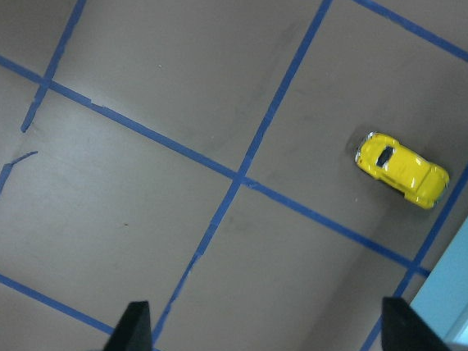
Input: quick one: wrist camera frame, up or down for the fingers to point at the car
Output: Move the hand up.
Input: How far left or right of the fingertips is the car? Give it in cm.
Output: For the car: 15.5 cm to the right.
Input: How far forward is the car, measured from the fingertips along where the gripper points? Give it in cm.
Output: 26.0 cm along the approach axis.
